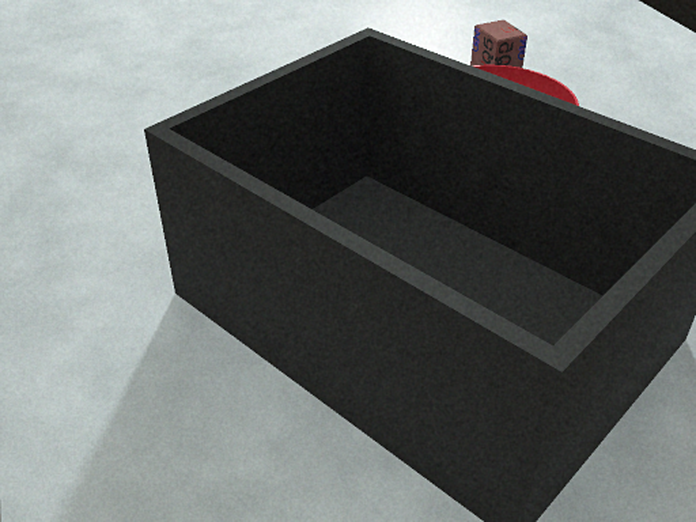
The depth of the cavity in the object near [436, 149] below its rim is 8.6 cm.
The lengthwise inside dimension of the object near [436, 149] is 18.5 cm.
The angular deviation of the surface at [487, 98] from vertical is 0 deg.
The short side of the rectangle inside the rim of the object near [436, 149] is 12.7 cm.
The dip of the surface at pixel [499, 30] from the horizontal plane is 1 deg.
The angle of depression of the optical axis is 40 deg.
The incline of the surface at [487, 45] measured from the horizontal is 89 deg.
